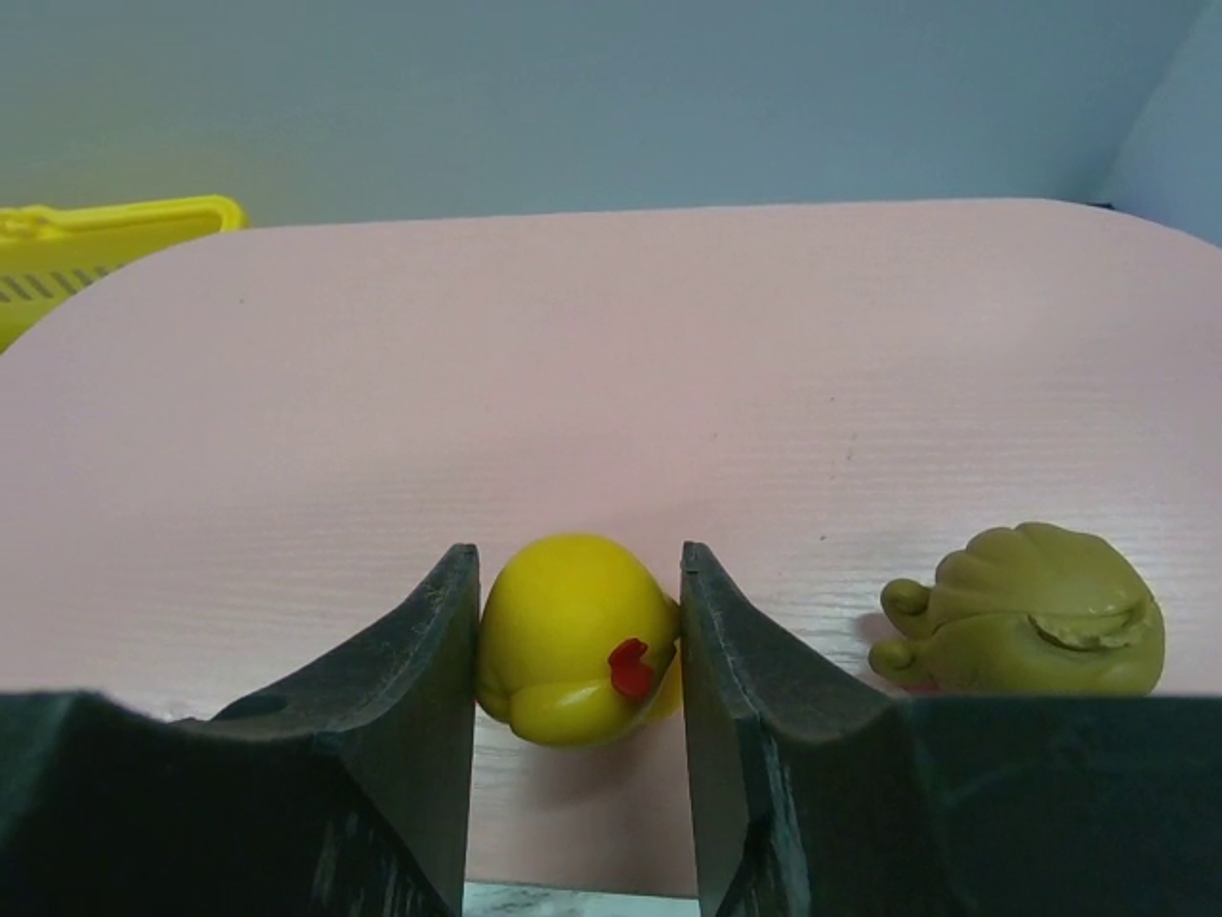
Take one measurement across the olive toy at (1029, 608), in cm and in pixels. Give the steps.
True span ≈ 4.8 cm
Opposite edges: (883, 608), (1159, 608)
Apparent span = 1159 − 883 = 276 px
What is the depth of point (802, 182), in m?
0.590
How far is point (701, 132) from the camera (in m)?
0.539
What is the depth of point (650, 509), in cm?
18.6
